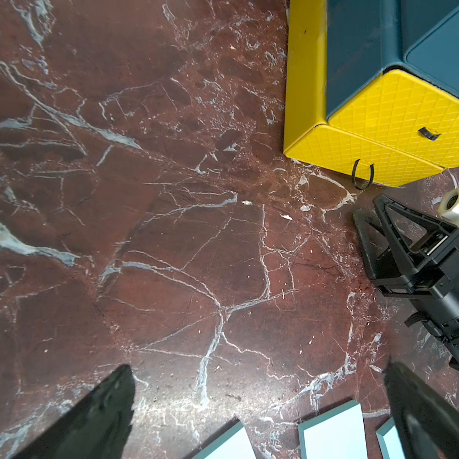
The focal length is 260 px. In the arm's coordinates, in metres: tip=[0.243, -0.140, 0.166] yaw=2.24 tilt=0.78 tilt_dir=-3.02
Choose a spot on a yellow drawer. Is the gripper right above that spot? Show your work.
Yellow drawer: pixel (331, 148)
Where the gripper would land: (181, 318)
Offset right in the image ≈ 0.137 m
Offset up in the image ≈ 0.158 m
Image right, in the arm's axes = (cos(yaw), sin(yaw)) = (cos(2.24), sin(2.24)) = (-0.620, 0.784)
Image up, in the arm's axes = (-sin(yaw), cos(yaw)) = (-0.784, -0.620)
Move = offset right * image right + offset up * image up = 0.137 * (-0.620, 0.784) + 0.158 * (-0.784, -0.620) = (-0.209, 0.009) m
Target = tip + move = (0.243, -0.140) + (-0.209, 0.009) = (0.034, -0.131) m
Distance to move = sqrt((-0.209)^2 + 0.009^2) = 0.209 m
Lined up (within 0.02 m)? 0.209 >= 0.02, so no
